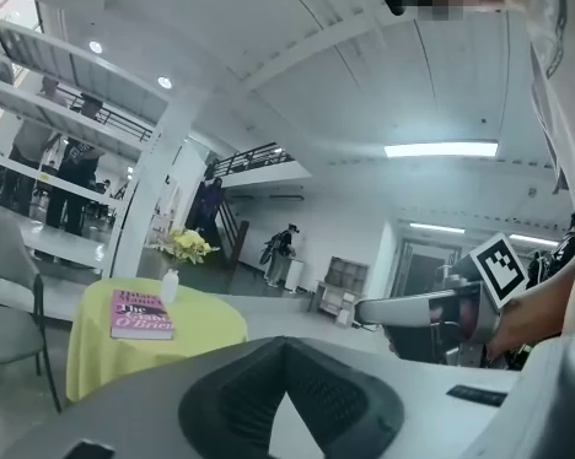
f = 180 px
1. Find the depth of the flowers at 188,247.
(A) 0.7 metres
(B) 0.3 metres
A
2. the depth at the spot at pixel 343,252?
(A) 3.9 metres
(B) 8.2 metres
A
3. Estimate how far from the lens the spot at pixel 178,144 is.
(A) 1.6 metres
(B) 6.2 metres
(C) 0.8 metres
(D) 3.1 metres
A
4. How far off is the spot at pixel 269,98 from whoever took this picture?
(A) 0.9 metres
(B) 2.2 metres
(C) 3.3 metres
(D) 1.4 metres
B
